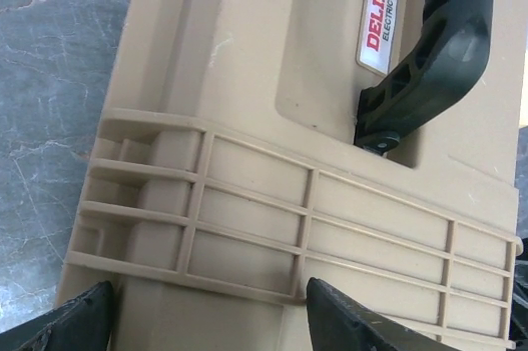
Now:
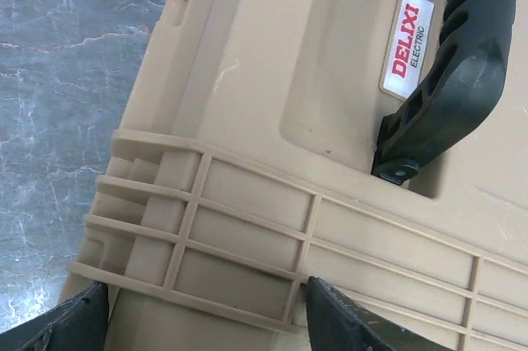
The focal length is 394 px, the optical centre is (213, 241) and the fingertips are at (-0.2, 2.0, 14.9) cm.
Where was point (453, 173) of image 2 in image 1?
[429, 143]
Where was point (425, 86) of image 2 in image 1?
[412, 60]
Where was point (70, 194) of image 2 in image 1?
[38, 172]
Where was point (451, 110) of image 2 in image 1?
[439, 84]
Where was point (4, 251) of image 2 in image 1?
out of view
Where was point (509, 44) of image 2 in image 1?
[491, 19]
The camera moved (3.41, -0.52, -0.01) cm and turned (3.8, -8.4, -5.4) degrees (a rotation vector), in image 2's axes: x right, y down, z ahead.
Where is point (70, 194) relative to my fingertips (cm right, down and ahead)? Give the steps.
Match in image 1: (38, 172)
Lens distortion: small
Without the rotation = (38, 172) rotated by (-3.8, 8.4, 5.4) degrees = (110, 189)
Parallax in x = 110 − 70 = 40 px
Pixels from centre = 110 − 213 = -103 px
Depth = (focal length × move right − pixels from centre × move ahead) / parallax = (394 × 3.41 − (-103) × (-0.01)) / 40 = (1343.54 − 1.03) / 40 = 1342.51 / 40 = 33.6 cm
Right of the camera = (x − centre x) × depth / focal length = (70 − 213) × 33.6 / 394 = -12.2 cm
Down from the camera = (y − centre y) × depth / focal length = (194 − 241) × 33.6 / 394 = -4.0 cm
From the fingertips = (right, down, depth) − fingertips = (-12.2, -4.0, 33.6) − (-0.2, 2.0, 14.9) = (-12.0, -6.0, 18.7) cm
Is that point where the fingertips would close? no
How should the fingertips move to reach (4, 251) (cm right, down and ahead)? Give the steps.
Match in image 1: out of view, so can't triangulate
Estimated depth ≈ 32.2 cm
Right of the camera = (x − centre x) × depth / focal length = (4 − 213) × 32.2 / 394 = -17.1 cm
Down from the camera = (y − centre y) × depth / focal length = (251 − 241) × 32.2 / 394 = 0.8 cm
From the fingertips = (right, down, depth) − fingertips = (-17.1, 0.8, 32.2) − (-0.2, 2.0, 14.9) = (-16.9, -1.2, 17.3) cm
Is that point where the fingertips would close? no
